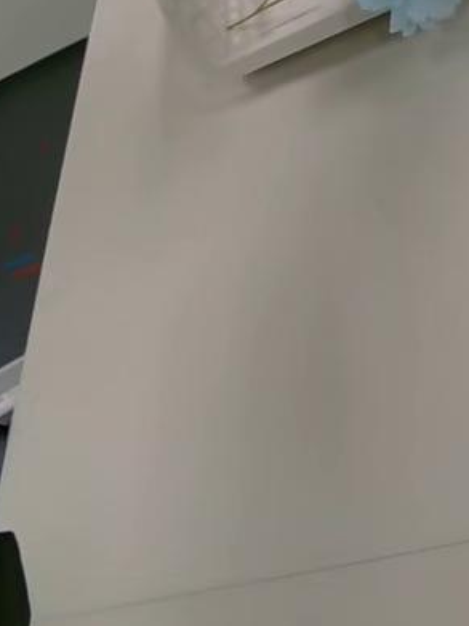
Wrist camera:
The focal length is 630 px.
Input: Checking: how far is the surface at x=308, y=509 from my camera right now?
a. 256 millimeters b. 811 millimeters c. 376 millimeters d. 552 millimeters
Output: c
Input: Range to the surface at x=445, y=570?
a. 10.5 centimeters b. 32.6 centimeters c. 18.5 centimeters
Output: b
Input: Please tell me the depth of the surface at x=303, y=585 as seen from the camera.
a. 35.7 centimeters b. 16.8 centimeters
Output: a
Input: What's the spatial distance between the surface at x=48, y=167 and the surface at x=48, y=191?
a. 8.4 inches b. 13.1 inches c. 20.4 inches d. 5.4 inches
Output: d
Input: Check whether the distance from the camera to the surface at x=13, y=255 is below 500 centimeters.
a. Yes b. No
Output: a
